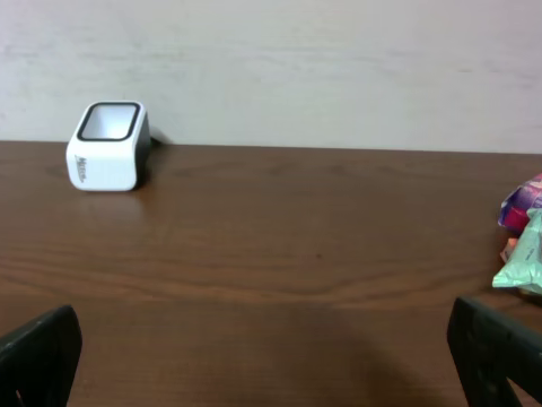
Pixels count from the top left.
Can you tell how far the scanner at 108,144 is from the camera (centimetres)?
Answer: The distance between the lens and the scanner at 108,144 is 45.5 cm.
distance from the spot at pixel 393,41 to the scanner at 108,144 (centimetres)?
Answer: The Euclidean distance from the spot at pixel 393,41 to the scanner at 108,144 measures 41.6 cm.
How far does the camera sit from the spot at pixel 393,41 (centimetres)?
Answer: The distance between the lens and the spot at pixel 393,41 is 52.5 cm.
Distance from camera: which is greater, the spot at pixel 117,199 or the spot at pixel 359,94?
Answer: Given the spot at pixel 117,199 and the spot at pixel 359,94, the farther one from the lens is the spot at pixel 359,94.
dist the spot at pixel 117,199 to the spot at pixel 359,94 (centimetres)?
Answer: The 3D distance between the spot at pixel 117,199 and the spot at pixel 359,94 comes to 38.4 cm.
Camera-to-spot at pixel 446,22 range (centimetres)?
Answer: The distance between the lens and the spot at pixel 446,22 is 51.2 cm.
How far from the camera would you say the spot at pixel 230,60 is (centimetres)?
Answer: The estimated depth of the spot at pixel 230,60 from the camera is 53.7 cm.
